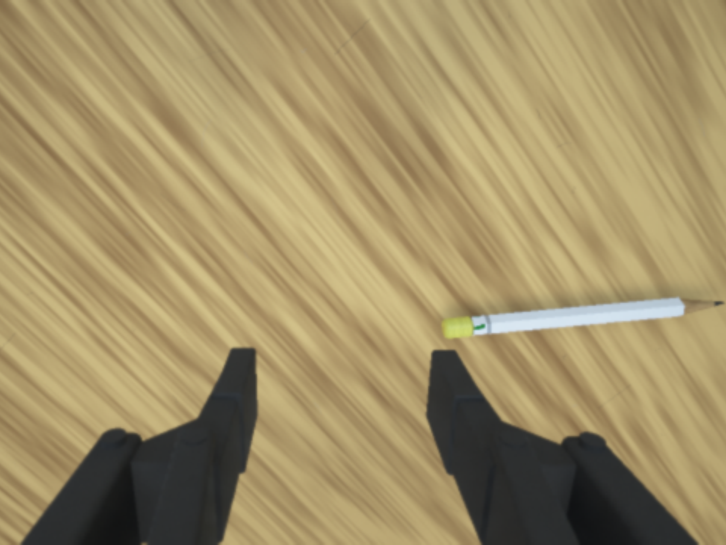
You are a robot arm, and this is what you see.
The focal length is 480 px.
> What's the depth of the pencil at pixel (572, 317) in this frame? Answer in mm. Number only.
198
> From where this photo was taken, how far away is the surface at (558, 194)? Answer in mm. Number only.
191
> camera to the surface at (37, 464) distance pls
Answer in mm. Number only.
206
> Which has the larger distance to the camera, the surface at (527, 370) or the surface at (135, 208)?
surface at (527, 370)
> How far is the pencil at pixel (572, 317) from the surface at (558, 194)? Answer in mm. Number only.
49
